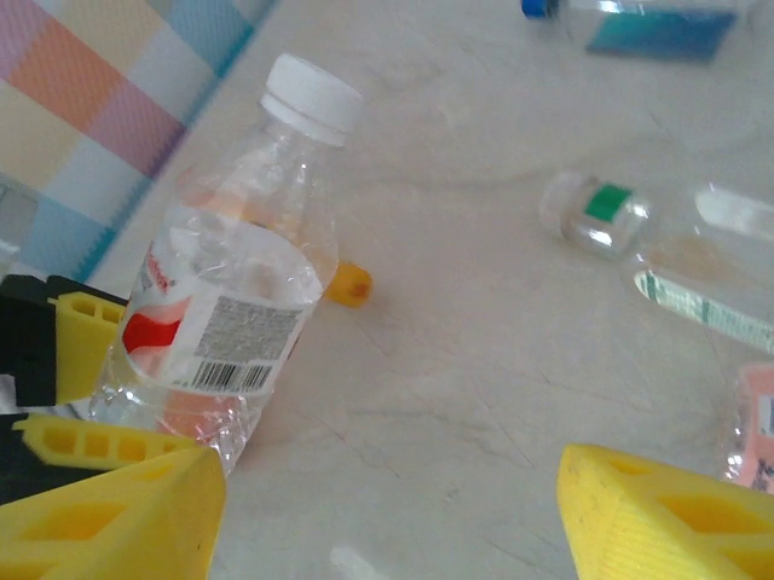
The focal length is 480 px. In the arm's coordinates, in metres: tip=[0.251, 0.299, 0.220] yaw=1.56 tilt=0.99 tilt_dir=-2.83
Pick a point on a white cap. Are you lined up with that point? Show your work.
White cap: pixel (305, 96)
Where the gripper would land if it went straight down: (550, 503)
Offset right in the picture ≈ -0.027 m
Offset up in the picture ≈ 0.115 m
Picture right, in the arm's axes = (cos(yaw), sin(yaw)) = (cos(1.56), sin(1.56)) = (0.011, 1.000)
Picture up, in the arm's axes = (-sin(yaw), cos(yaw)) = (-1.000, 0.011)
Move = offset right × picture right + offset up × picture up = -0.027 × (0.011, 1.000) + 0.115 × (-1.000, 0.011) = (-0.115, -0.026) m
Target = tip + move = (0.251, 0.299) + (-0.115, -0.026) = (0.136, 0.273) m
Length of the move = √((-0.115)² + (-0.026)²) = 0.118 m
Lined up (within 0.02 m)? 0.118 ≥ 0.02, so no
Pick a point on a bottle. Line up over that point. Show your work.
Bottle: pixel (237, 271)
Where the gripper would land if it went straight down: (550, 503)
Offset right in the picture ≈ -0.065 m
Offset up in the picture ≈ 0.069 m
Picture right, in the arm's axes = (cos(yaw), sin(yaw)) = (cos(1.56), sin(1.56)) = (0.011, 1.000)
Picture up, in the arm's axes = (-sin(yaw), cos(yaw)) = (-1.000, 0.011)
Move = offset right × picture right + offset up × picture up = -0.065 × (0.011, 1.000) + 0.069 × (-1.000, 0.011) = (-0.070, -0.064) m
Target = tip + move = (0.251, 0.299) + (-0.070, -0.064) = (0.181, 0.235) m
Length of the move = √((-0.070)² + (-0.064)²) = 0.095 m
Already lined up (within 0.02 m)? 0.095 ≥ 0.02, so no
